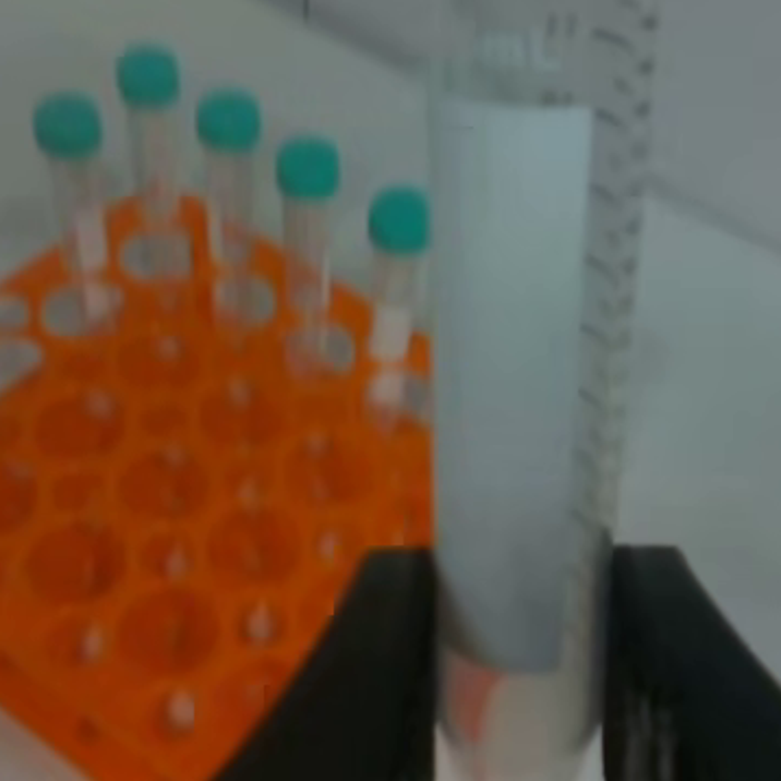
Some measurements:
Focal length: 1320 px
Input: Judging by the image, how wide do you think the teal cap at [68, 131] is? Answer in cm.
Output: 2.1
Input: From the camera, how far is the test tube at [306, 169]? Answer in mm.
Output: 428
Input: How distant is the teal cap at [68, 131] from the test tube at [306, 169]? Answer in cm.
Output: 7.9
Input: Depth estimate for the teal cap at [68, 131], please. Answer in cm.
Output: 43.3
